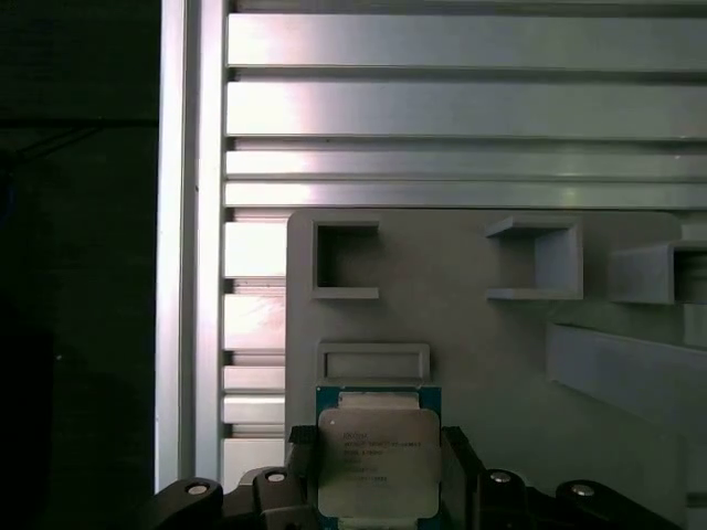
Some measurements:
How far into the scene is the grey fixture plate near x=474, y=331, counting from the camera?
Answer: Around 23.6 cm.
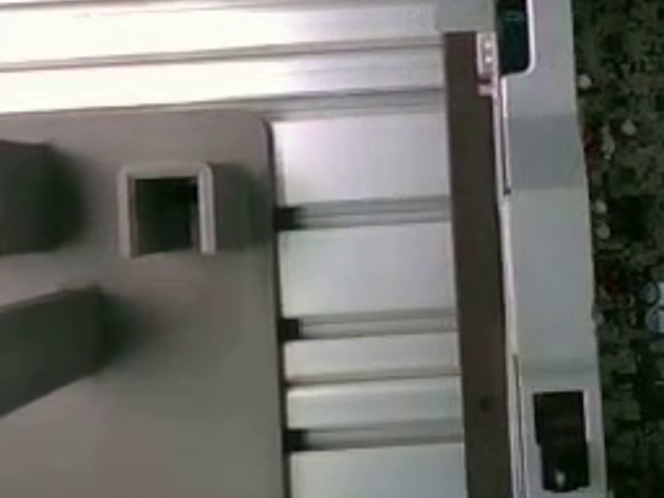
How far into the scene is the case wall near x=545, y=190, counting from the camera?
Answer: Around 19.7 cm.
